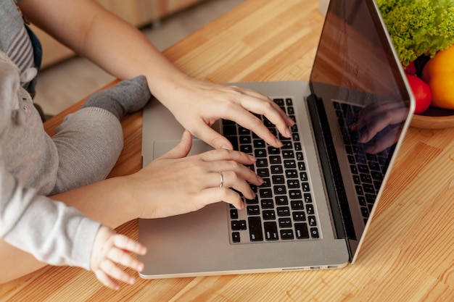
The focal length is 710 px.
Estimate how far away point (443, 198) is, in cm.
97.8
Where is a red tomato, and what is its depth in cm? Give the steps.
Pixel: (420, 93)
Opposite edges: (414, 75), (425, 110)
Size in pixels = √((425 - 414)² + (110 - 75)²) = 37 px
Actual size ≈ 5.2 cm
Depth = focal length · actual size / size in pixels = 710 · 5.2 / 37 = 99.8 cm
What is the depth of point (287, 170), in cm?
98.3
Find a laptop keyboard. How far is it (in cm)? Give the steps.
Pixel: (276, 189)
Opposite edges: (273, 99), (279, 240)
Size in pixels = √((279 - 273)² + (240 - 99)²) = 141 px
Actual size ≈ 18.9 cm
Depth = focal length · actual size / size in pixels = 710 · 18.9 / 141 = 95.2 cm
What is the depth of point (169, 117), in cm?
106.0
